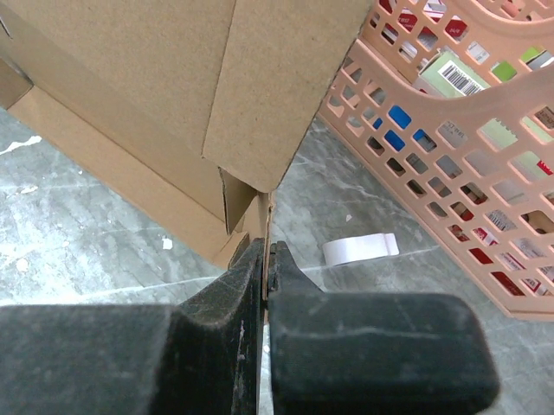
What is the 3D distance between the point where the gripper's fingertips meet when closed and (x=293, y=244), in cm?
9.6

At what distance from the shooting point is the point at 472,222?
0.211 m

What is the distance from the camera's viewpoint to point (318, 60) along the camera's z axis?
0.265 ft

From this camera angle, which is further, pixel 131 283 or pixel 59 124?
pixel 59 124

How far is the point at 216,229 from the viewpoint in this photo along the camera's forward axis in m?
0.240

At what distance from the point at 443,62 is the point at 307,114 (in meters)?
0.184

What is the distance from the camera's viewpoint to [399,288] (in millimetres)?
243

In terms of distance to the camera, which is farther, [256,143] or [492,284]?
[492,284]

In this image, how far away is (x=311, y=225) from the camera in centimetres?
24.9

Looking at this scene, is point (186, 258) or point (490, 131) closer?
point (490, 131)

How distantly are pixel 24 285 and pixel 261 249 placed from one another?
0.187 m

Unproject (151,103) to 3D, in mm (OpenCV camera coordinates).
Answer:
(-43, -33, 110)

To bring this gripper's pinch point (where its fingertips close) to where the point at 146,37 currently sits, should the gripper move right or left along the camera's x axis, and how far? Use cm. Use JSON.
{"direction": "left", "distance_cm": 3.7}

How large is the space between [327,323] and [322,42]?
0.067 metres

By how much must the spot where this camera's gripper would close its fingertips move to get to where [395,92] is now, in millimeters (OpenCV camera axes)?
(66, -80, 41)

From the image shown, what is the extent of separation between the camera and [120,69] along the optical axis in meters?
0.109

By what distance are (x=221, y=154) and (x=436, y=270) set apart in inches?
8.04

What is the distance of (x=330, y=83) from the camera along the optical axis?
8.2 centimetres

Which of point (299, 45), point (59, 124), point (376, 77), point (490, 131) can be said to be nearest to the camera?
point (299, 45)

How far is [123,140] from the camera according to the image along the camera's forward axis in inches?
9.40

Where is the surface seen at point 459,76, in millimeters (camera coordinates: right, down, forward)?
(116, -85, 223)

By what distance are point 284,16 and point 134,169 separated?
0.655ft

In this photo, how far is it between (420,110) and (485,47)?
0.264ft

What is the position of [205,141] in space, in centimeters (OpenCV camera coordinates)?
(-2.5, -2.0, 10.7)

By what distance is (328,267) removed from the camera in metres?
0.242

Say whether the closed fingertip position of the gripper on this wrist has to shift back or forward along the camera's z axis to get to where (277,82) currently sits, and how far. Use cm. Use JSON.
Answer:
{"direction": "back", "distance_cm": 6.2}

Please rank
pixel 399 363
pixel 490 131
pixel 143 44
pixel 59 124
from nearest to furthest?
1. pixel 399 363
2. pixel 143 44
3. pixel 490 131
4. pixel 59 124
